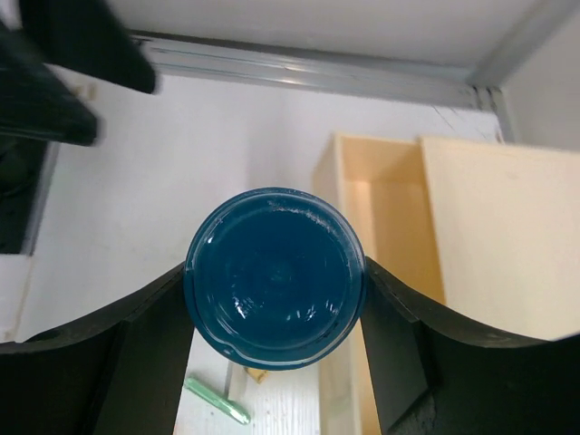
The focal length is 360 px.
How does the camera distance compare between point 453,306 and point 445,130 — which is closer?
point 453,306

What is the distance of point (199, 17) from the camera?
23.61 inches

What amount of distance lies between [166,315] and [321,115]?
1.658 ft

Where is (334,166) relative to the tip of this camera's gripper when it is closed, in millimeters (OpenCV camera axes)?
(36, -58, 112)

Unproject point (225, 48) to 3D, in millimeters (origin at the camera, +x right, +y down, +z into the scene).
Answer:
(-113, -290, 602)

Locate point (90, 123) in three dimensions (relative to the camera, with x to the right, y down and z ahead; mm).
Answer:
(-79, -38, 139)

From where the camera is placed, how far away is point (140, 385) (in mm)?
87

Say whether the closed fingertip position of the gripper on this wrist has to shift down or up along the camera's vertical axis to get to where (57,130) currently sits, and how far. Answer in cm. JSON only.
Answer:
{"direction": "up", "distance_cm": 5.4}

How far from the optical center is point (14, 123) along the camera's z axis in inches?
5.35

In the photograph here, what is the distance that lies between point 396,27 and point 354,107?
0.569 feet

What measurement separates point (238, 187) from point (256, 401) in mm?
270

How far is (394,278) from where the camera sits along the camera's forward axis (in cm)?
11.6

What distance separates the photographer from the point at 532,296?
24.9 cm

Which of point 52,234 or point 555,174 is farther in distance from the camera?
point 52,234

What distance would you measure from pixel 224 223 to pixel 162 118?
445 millimetres

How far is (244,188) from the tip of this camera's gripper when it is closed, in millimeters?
359

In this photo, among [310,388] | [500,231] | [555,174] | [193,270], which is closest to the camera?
[193,270]

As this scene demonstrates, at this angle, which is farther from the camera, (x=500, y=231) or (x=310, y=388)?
(x=310, y=388)

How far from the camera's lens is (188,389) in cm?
38.4

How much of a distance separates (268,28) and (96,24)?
49.5 centimetres

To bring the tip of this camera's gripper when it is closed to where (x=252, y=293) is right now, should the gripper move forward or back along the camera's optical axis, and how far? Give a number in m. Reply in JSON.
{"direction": "back", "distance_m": 0.025}

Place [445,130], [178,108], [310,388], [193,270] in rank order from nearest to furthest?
[193,270] < [310,388] < [178,108] < [445,130]

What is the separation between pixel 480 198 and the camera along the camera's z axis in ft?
0.885

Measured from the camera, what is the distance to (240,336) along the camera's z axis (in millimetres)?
122

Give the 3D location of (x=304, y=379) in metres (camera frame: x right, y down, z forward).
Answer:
(0.016, 0.190, 0.426)

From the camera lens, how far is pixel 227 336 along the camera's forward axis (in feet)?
0.400
